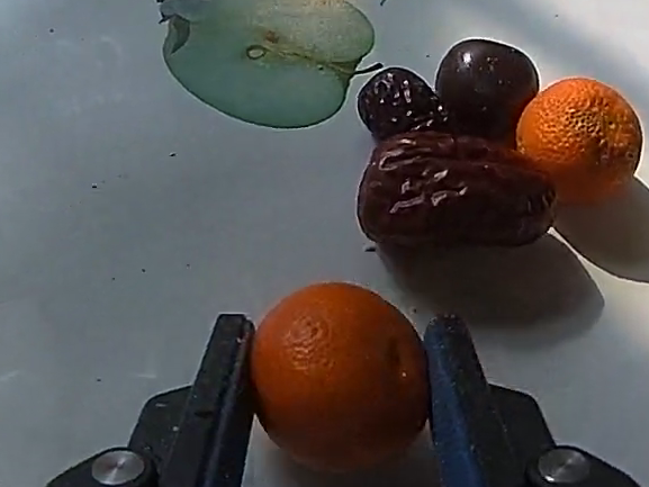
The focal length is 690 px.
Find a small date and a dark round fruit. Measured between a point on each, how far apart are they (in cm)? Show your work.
Small date: pixel (398, 104), depth ≈ 16.2 cm
Dark round fruit: pixel (486, 83), depth ≈ 16.6 cm
Offset in the image plane ≈ 2.3 cm
Depth offset = 16.6 - 16.2 = 0.4 cm
Straight-line distance = √(offset in the image plane² + depth offset²) = √(2.3² + 0.4²) = 2.3 cm
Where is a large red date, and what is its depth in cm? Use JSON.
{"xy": [452, 190], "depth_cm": 13.8}
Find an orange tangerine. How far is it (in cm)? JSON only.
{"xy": [340, 376], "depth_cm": 10.5}
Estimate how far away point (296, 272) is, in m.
0.149
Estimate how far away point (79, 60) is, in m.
0.177
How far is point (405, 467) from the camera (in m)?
0.126
